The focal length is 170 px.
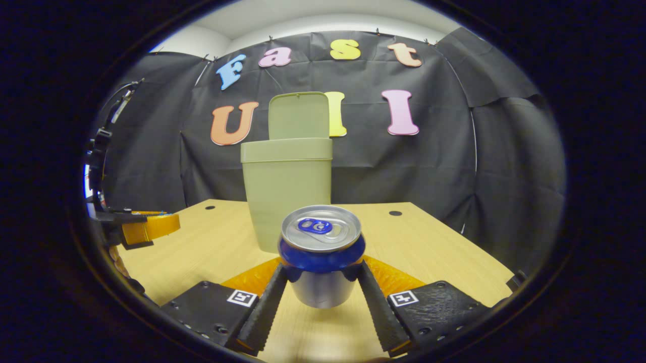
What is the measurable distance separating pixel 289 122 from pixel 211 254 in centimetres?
50.3

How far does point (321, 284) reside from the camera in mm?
96

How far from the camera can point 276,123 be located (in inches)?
18.24

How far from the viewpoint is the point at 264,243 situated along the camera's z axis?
0.367 meters

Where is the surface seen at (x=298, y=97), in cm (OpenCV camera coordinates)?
(-8.5, -32.5, 43.3)

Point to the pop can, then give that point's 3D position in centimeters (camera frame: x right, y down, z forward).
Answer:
(321, 254), at (-0.3, 4.9, 9.5)

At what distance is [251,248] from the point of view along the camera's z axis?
0.382 m

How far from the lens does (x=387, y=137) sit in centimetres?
72.5

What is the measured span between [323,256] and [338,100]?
0.884 meters

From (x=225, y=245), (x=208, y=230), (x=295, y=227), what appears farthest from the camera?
(x=208, y=230)

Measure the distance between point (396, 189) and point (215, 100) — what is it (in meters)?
1.315

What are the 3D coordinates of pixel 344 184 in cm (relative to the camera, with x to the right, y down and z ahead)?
(9.6, -1.2, 80.4)

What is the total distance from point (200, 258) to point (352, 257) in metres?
0.428

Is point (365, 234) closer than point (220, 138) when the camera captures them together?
Yes

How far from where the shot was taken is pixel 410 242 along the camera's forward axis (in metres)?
0.394

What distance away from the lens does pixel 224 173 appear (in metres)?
0.806

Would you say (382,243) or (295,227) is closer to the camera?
(295,227)

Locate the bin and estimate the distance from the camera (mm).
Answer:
(285, 196), 329 mm

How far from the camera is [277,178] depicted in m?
0.318
